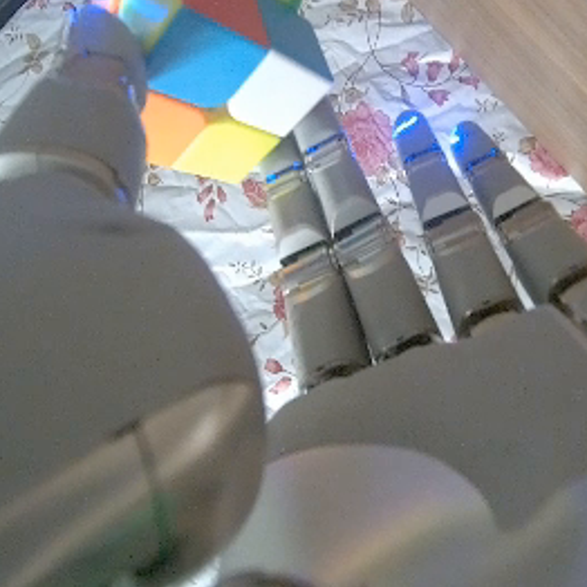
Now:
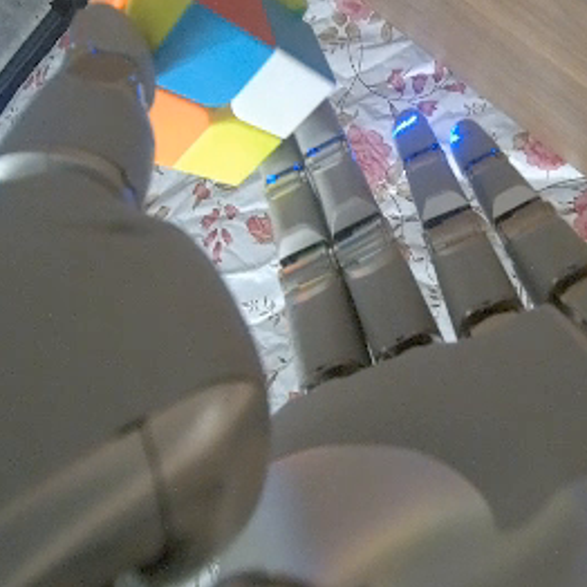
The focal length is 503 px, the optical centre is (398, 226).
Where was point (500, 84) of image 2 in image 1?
[514, 86]
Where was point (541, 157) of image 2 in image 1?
[544, 165]
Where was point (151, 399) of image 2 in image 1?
on the gripper
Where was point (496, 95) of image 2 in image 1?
[508, 95]
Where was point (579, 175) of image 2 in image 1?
[579, 189]
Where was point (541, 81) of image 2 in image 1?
[557, 94]
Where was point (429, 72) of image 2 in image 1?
[444, 61]
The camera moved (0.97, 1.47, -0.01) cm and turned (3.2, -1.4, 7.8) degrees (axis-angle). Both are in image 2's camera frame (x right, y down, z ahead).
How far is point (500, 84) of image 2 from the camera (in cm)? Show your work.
Match in image 1: (514, 86)
Lens distortion: small, but non-square pixels can throw off triangulation
Depth by eye ≈ 46.6 cm
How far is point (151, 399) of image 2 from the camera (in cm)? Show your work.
Match in image 1: it moves with the camera, so can't triangulate
Depth by eye ≈ 4.0 cm
